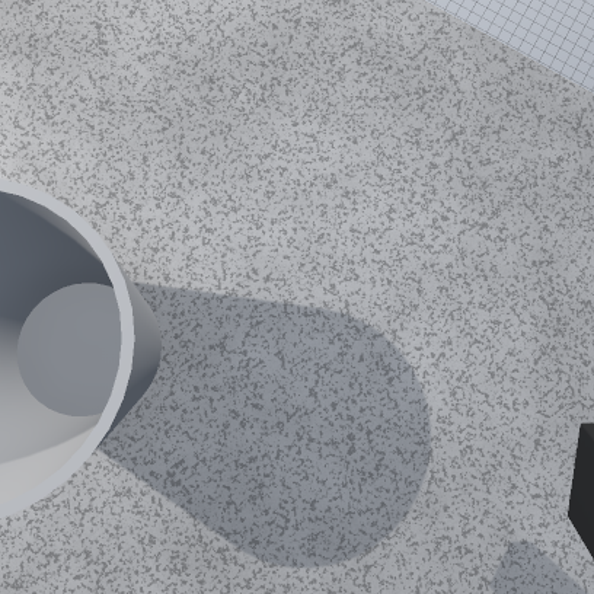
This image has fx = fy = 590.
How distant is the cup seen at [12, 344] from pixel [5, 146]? 8.2 centimetres
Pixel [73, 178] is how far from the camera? 24.2 centimetres
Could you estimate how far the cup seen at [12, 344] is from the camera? 22.7 centimetres
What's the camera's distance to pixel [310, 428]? 23.5 centimetres
